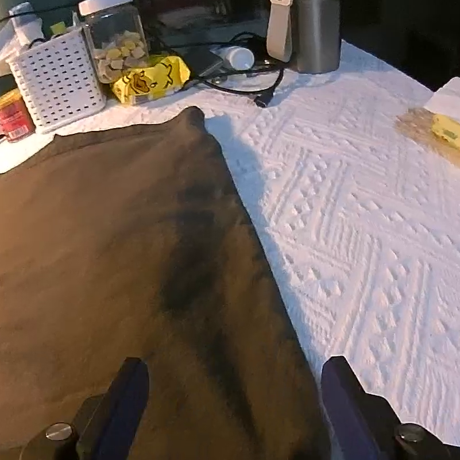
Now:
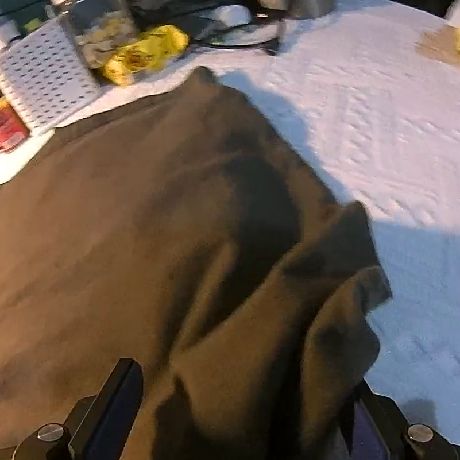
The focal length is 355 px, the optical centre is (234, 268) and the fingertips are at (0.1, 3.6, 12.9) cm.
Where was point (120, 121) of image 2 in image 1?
[110, 144]
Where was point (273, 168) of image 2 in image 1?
[219, 223]
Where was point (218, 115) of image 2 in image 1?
[189, 163]
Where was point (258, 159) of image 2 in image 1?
[209, 213]
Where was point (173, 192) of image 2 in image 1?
[132, 228]
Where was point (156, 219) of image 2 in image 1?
[113, 249]
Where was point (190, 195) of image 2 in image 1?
[144, 234]
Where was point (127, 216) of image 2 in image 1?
[92, 239]
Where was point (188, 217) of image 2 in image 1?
[138, 254]
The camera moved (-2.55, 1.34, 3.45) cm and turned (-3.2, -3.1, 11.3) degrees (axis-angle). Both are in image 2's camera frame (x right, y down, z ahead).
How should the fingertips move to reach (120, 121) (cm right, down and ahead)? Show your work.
Match in image 1: (110, 144)
Lens distortion: too large to triangulate
Depth ≈ 26.5 cm
Right of the camera ≈ -9.4 cm
Down from the camera ≈ -12.2 cm
Offset = (right, down, depth) − fingertips = (-9.4, -12.2, 26.5) − (0.1, 3.6, 12.9) = (-9.5, -15.8, 13.6) cm
Between the fingers? no
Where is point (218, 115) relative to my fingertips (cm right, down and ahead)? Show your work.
Match in image 1: (189, 163)
Lens distortion: too large to triangulate
Depth ≈ 21.5 cm
Right of the camera ≈ -1.0 cm
Down from the camera ≈ -9.9 cm
Offset = (right, down, depth) − fingertips = (-1.0, -9.9, 21.5) − (0.1, 3.6, 12.9) = (-1.1, -13.5, 8.6) cm
Between the fingers? no
